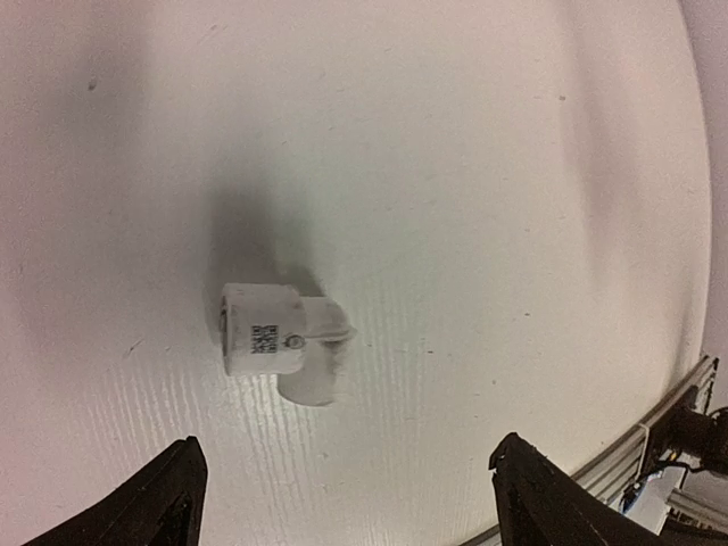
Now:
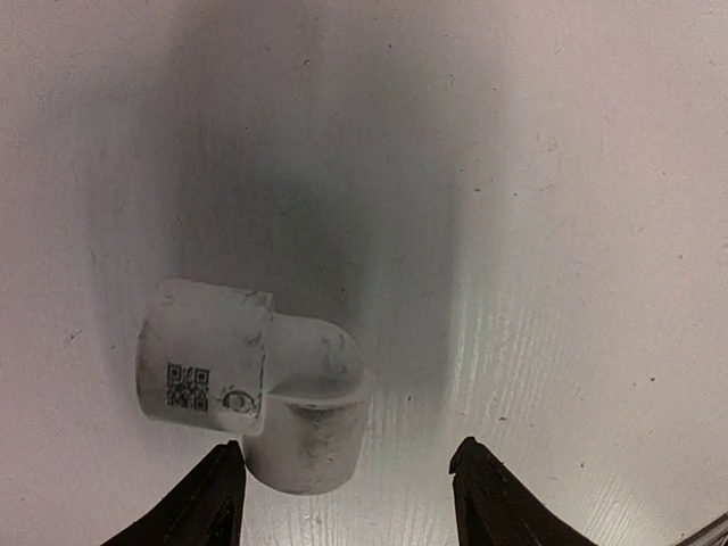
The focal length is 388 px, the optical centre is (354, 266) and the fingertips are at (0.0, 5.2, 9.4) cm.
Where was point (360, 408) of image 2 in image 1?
[354, 340]
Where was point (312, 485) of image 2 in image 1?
[334, 396]
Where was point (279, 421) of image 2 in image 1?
[312, 355]
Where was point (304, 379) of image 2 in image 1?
[325, 326]
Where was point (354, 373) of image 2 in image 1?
[348, 319]
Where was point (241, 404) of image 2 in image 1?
[296, 343]
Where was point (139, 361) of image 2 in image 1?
[234, 329]
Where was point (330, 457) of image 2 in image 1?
[342, 374]
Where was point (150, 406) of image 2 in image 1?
[239, 357]
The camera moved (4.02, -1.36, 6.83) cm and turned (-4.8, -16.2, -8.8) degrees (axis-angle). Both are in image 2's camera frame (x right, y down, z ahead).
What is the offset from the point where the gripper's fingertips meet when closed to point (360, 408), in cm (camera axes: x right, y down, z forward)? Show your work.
Same point in image 1: (354, 340)
Lens distortion: small
Without the rotation = (354, 340) rotated by (4.8, 16.2, 8.8) degrees = (456, 316)
Parallax in x = 456 - 360 = 96 px
Pixels from centre = 456 - 354 = 102 px
Depth = (focal length · move right - pixels from centre · move ahead) / parallax = (388 · 4.02 - 102 · 6.83) / 96 = (1559.76 - 696.66) / 96 = 863.1 / 96 = 9.0 cm
Right of the camera ≈ 0.1 cm
Down from the camera ≈ 3.5 cm
Offset = (right, down, depth) - fingertips = (0.1, 3.5, 9.0) - (0.0, 5.2, 9.4) = (0.1, -1.7, -0.4) cm
Between the fingers? maybe
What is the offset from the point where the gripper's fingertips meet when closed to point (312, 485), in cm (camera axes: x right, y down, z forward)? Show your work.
Same point in image 1: (334, 396)
Lens distortion: too large to triangulate
Estimated depth ≈ 8.6 cm
Right of the camera ≈ -1.1 cm
Down from the camera ≈ 5.5 cm
Offset = (right, down, depth) - fingertips = (-1.1, 5.5, 8.6) - (0.0, 5.2, 9.4) = (-1.1, 0.3, -0.8) cm
Between the fingers? yes
